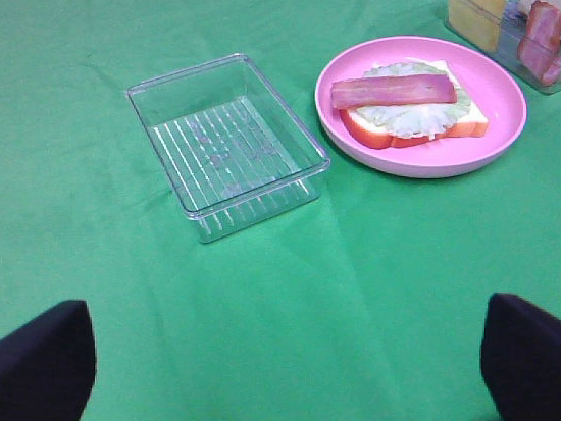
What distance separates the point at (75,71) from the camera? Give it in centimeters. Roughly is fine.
about 61 cm
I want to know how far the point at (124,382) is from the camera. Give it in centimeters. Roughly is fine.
about 37 cm
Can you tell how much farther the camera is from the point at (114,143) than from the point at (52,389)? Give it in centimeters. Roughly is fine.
about 43 cm
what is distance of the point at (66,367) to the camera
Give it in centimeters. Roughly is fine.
about 11 cm
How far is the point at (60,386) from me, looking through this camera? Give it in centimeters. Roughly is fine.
about 11 cm
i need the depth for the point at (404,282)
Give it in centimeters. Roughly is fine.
about 41 cm
